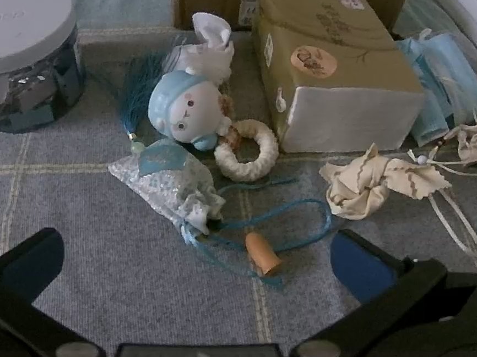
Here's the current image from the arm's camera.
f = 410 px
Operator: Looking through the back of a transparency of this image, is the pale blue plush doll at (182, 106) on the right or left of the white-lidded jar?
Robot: left
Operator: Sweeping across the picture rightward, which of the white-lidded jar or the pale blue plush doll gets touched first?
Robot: the white-lidded jar
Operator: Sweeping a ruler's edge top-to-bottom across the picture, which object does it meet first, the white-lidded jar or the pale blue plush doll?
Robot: the white-lidded jar
